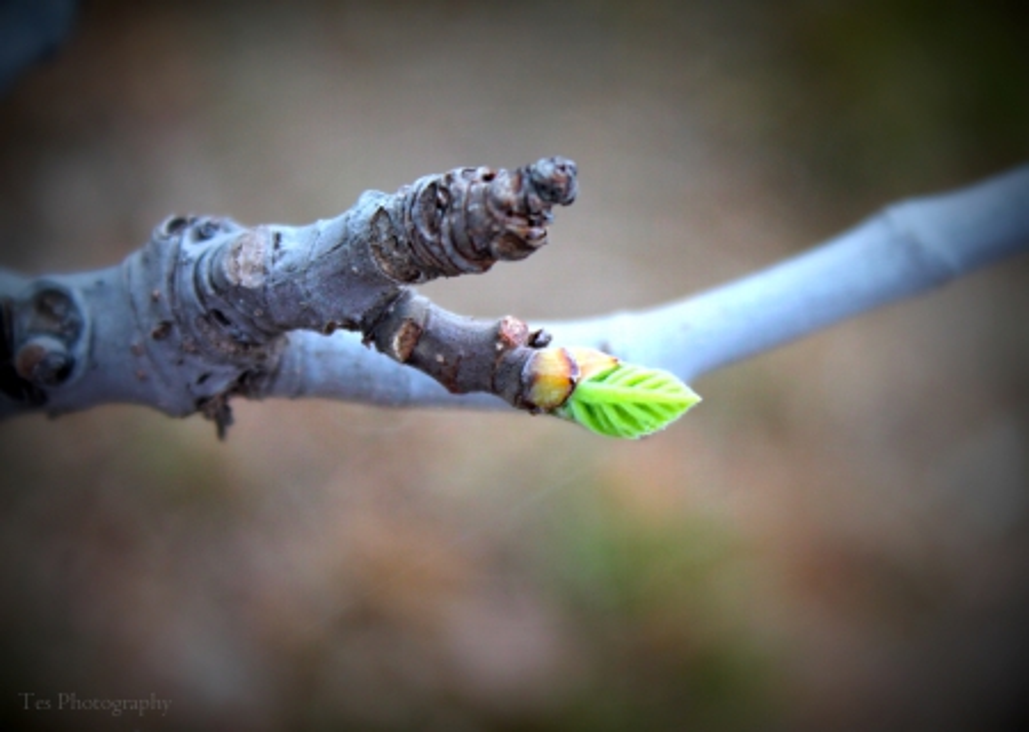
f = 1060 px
The estimated distance from the green leaf at x=629, y=401 to the point at x=197, y=378 is 3 inches.
The green leaf at x=629, y=401 has a depth from the camera of 5 inches.
The distance between the lens and the point at x=401, y=341 is 6 inches.
